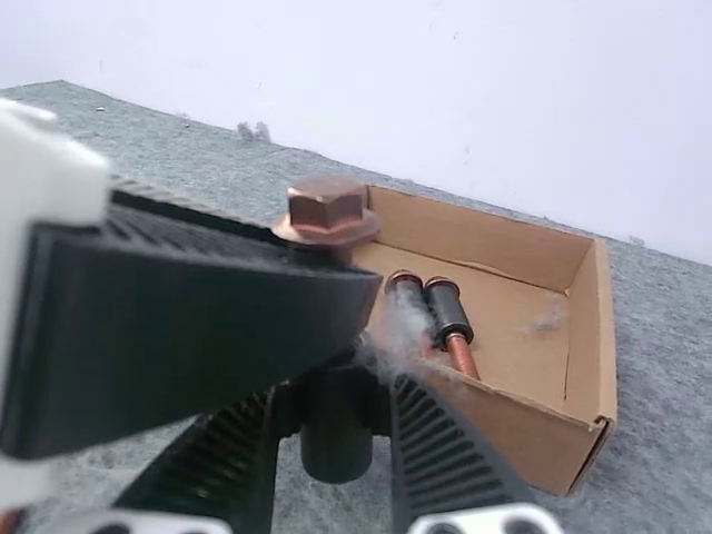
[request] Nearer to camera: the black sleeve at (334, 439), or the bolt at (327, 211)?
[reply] The bolt is in front.
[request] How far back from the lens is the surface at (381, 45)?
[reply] It's 43.4 centimetres away.
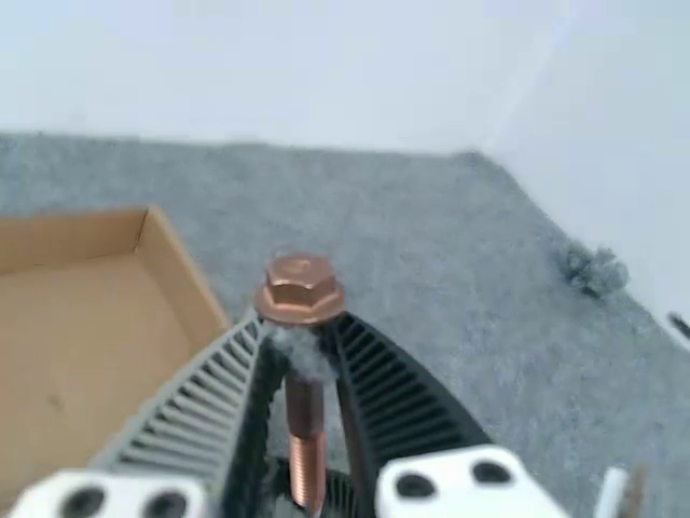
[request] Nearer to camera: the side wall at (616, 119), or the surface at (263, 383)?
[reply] The surface at (263, 383) is in front.
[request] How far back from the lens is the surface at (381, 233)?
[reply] It's 43.8 centimetres away.
